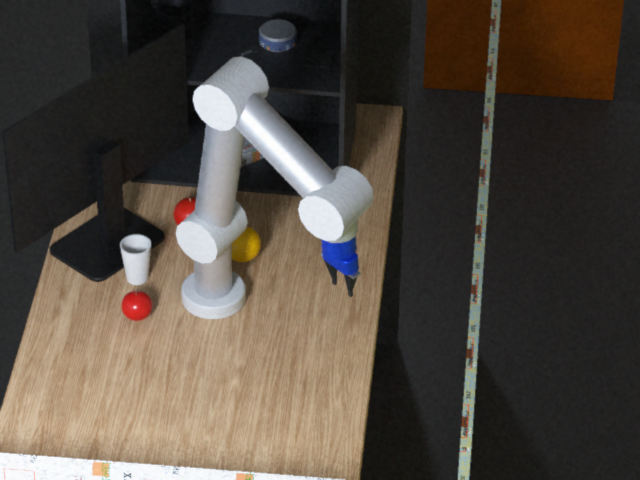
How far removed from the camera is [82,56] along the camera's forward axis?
22.658ft

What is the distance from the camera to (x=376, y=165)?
524.7 centimetres

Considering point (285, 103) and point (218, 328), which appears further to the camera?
point (285, 103)

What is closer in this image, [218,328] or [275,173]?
[218,328]

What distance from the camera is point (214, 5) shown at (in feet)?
16.985

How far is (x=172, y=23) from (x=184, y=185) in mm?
382

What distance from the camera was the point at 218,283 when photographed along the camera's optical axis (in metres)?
4.805

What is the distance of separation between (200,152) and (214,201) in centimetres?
62.9

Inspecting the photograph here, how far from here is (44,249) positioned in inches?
244.38

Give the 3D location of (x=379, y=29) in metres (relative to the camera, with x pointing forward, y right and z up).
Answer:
(5.289, 0.139, 0.492)

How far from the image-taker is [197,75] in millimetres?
5000

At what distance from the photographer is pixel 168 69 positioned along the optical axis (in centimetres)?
489.9

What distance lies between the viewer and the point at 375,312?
15.929ft

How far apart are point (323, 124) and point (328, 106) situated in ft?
0.165

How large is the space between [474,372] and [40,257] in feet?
7.454

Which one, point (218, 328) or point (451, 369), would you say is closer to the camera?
point (218, 328)

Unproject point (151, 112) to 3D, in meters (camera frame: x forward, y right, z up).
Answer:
(4.921, -0.366, 0.277)
